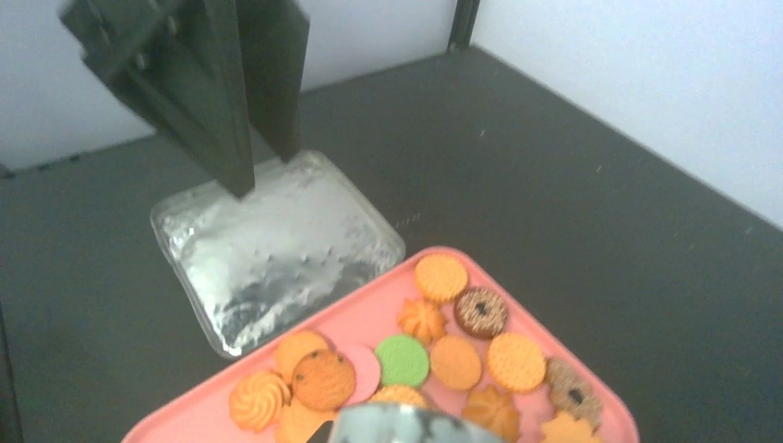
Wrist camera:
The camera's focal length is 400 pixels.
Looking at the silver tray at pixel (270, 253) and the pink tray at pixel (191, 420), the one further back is the silver tray.
